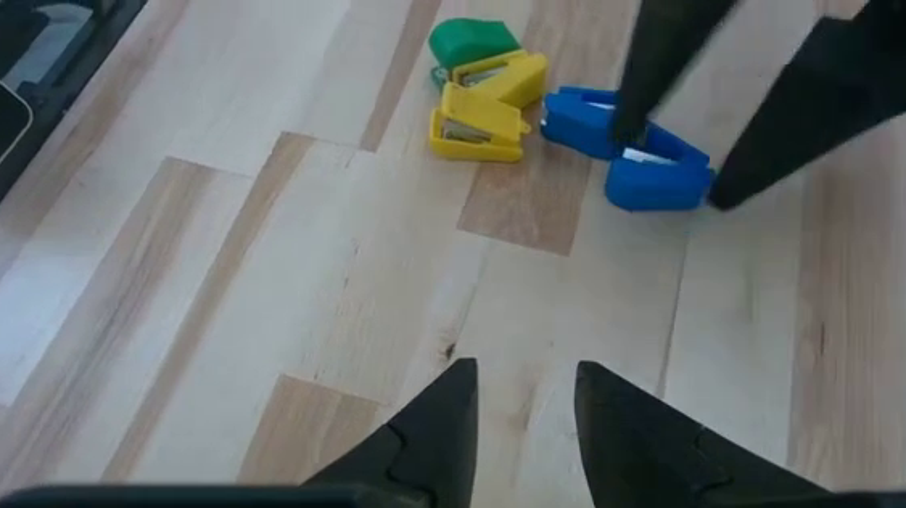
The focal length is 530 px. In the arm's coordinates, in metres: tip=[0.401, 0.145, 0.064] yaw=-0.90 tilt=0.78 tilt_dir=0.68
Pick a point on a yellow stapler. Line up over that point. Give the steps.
Yellow stapler: at (475, 129)
Spot straight below the gripper: (511, 437)
Gap right in the picture ~ -0.012 m
Gap up in the picture ~ 0.115 m
Picture right, in the arm's axes = (cos(yaw), sin(yaw)) = (cos(-0.90), sin(-0.90)) = (0.622, -0.783)
Picture up, in the arm's axes = (-sin(yaw), cos(yaw)) = (0.783, 0.622)
Move = gap right * picture right + gap up * picture up = -0.012 * (0.622, -0.783) + 0.115 * (0.783, 0.622) = (0.083, 0.081) m
New position = tip + move = (0.401, 0.145) + (0.083, 0.081) = (0.484, 0.226) m
Distance to move = sqrt(0.083**2 + 0.081**2) = 0.116 m
Lined up before the move (within 0.02 m)? 0.116 >= 0.02, so no
